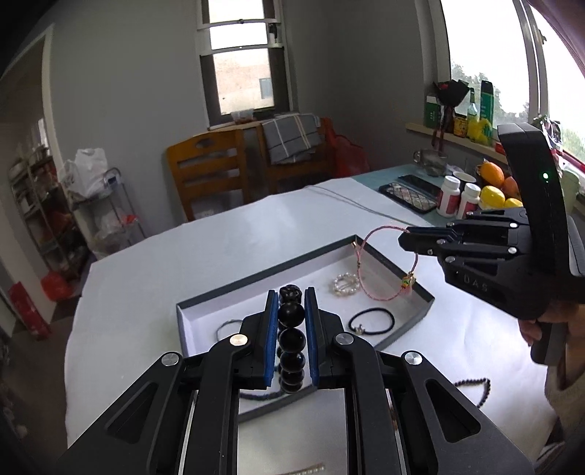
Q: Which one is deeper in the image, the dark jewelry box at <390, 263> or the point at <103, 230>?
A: Looks like the point at <103, 230>.
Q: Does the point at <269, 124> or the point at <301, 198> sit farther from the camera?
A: My answer is the point at <269, 124>.
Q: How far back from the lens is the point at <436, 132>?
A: 29.4 in.
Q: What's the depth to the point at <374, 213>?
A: Estimated at 18.9 in.
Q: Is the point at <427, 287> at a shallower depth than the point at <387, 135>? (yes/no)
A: yes
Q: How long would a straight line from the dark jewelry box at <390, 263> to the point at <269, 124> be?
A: Approximately 39.3 in.
